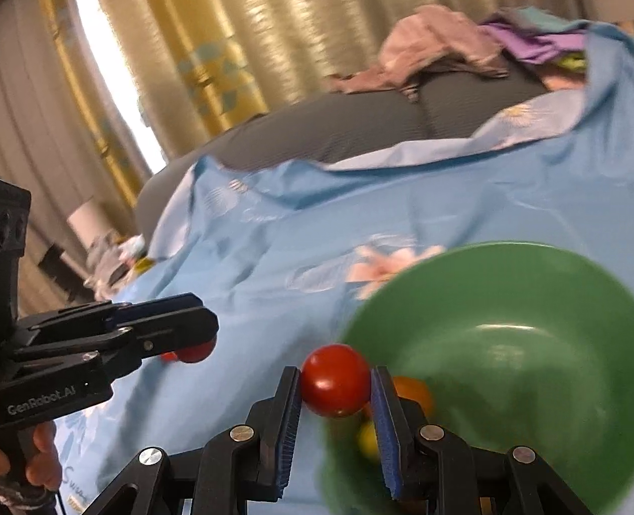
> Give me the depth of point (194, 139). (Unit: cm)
Roughly 105.9 centimeters from the viewpoint.
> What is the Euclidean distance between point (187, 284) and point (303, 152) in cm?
About 33.7 centimeters.
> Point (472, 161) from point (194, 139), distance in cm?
Close to 97.6 centimeters.
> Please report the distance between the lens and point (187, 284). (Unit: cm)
Around 52.6 centimeters.
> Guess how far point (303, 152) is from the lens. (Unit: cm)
That's 59.4 centimeters.
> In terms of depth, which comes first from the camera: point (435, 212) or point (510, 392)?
Point (510, 392) is closer to the camera.
